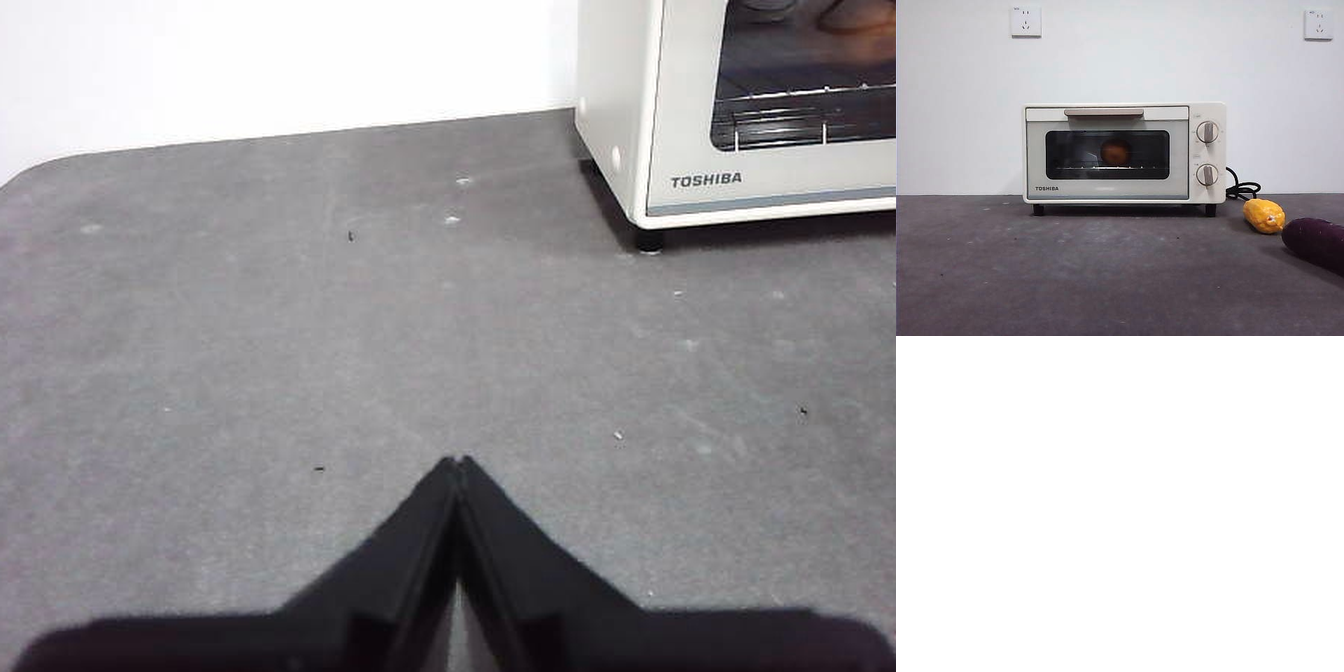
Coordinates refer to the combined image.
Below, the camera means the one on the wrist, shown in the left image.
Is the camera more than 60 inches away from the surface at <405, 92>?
no

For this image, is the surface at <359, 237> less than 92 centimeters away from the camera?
yes

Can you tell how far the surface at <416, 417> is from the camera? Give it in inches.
12.9 inches

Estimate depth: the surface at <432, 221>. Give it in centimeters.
51.9 centimeters

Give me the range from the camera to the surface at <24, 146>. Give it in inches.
28.5 inches

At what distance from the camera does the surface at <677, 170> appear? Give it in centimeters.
40.1 centimeters

